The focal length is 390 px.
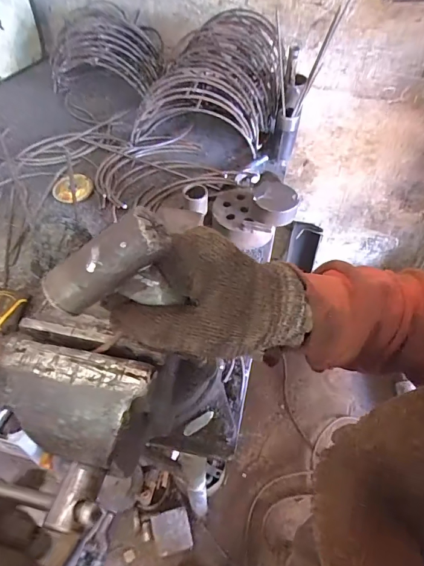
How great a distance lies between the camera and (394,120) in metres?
1.00

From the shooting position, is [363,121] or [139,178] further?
[363,121]

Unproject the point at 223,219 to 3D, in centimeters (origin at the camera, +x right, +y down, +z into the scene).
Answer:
(1.8, -10.3, 64.2)

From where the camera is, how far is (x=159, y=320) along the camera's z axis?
25.0 cm

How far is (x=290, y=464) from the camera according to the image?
4.173ft

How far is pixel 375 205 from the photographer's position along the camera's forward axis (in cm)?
121.3

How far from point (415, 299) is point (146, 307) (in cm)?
20.8

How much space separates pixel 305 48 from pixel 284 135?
0.32 meters

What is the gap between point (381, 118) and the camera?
1.01 meters

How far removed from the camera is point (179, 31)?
948mm

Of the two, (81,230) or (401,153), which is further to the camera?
(401,153)

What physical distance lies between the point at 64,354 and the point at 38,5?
973 millimetres

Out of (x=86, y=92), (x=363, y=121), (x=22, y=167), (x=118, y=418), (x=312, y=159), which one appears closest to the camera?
(x=118, y=418)

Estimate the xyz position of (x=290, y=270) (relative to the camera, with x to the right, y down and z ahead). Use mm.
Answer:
(58, -9, 289)

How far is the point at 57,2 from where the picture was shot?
0.92 metres

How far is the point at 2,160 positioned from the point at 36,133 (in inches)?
4.82

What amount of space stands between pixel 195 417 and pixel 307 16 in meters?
0.88

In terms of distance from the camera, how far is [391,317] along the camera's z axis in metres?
0.30

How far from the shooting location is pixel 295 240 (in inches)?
51.64

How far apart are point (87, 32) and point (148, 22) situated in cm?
21.3

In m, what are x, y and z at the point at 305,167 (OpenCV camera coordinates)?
(0.277, -0.340, 1.167)

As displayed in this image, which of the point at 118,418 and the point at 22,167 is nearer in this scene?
the point at 118,418

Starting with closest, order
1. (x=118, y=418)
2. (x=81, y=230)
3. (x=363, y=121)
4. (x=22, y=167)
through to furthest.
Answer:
(x=118, y=418) → (x=81, y=230) → (x=22, y=167) → (x=363, y=121)
